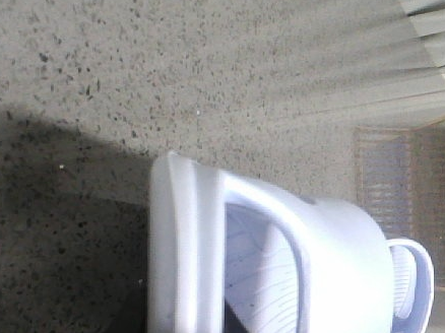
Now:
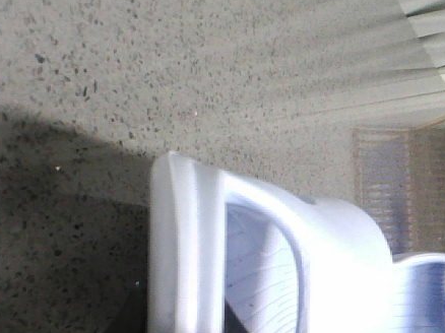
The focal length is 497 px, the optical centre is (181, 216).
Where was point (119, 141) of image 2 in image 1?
[122, 140]
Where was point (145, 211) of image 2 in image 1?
[147, 210]
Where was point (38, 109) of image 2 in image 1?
[41, 108]
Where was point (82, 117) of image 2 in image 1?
[86, 116]
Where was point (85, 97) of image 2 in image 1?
[88, 96]
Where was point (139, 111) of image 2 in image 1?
[142, 110]
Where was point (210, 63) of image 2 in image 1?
[212, 62]
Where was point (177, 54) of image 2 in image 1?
[179, 53]
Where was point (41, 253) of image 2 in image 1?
[45, 250]
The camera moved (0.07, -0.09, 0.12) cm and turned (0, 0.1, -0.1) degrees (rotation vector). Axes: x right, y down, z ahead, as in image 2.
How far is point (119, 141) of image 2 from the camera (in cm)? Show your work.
Match in image 1: (122, 140)
Lens distortion: small
Corrected for the turn = (122, 140) rotated by (0, -0.1, 0.1) degrees = (121, 140)
Parallax in x = 121 - 119 = 2 px, too small to triangulate
Depth by eye: about 19.7 cm
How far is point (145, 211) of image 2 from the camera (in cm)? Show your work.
Match in image 1: (147, 210)
Lens distortion: small
Corrected for the turn = (147, 210) rotated by (0, -0.1, 0.1) degrees = (146, 210)
Parallax in x = 146 - 145 = 1 px, too small to triangulate
Depth by eye: about 20.8 cm
